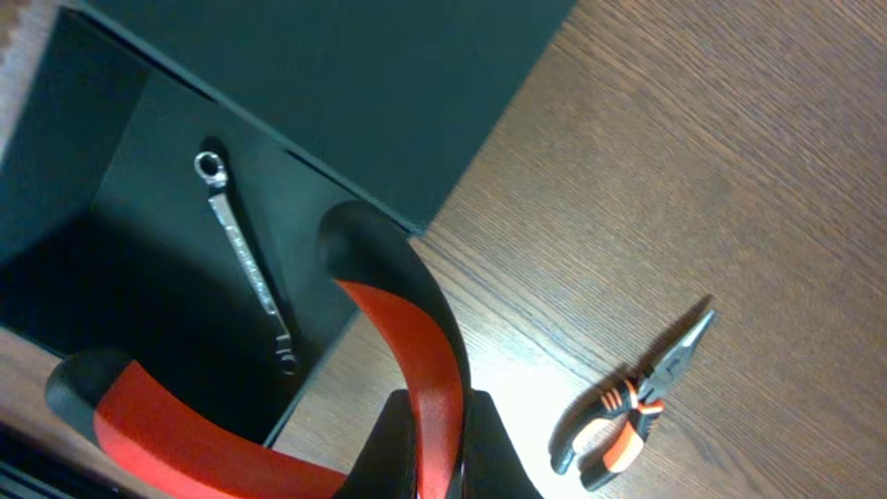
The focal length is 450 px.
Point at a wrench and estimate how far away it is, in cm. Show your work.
Pixel: (208, 160)
Opposite edges: (204, 152), (293, 371)
Apparent size = √((293 − 204)² + (371 − 152)²) = 236 px
Actual size ≈ 16.8 cm
Depth = focal length × actual size ÷ apparent size = 450 × 16.8 ÷ 236 = 32.0 cm
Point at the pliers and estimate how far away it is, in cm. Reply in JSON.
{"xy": [635, 397], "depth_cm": 31.9}
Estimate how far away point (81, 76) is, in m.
0.237
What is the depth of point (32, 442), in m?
0.376
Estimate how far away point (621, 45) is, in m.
0.274
